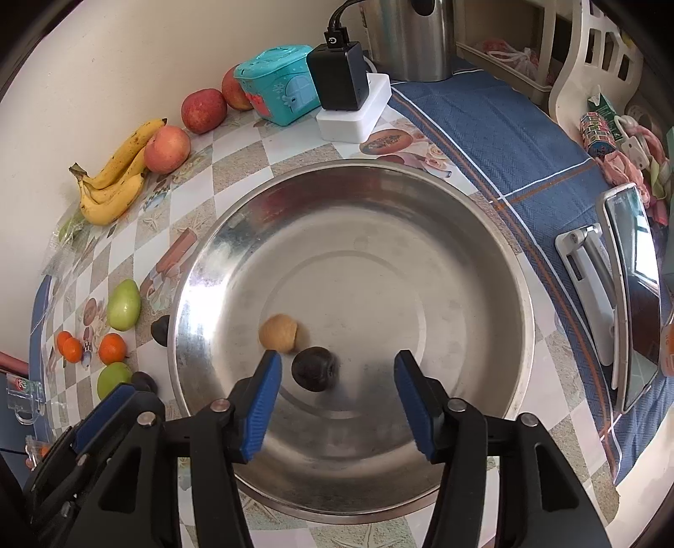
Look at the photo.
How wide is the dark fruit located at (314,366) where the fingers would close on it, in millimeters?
26
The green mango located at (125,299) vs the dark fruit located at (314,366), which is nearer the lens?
dark fruit
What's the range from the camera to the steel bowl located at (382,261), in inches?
6.8
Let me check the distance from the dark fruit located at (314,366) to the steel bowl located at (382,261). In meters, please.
0.082
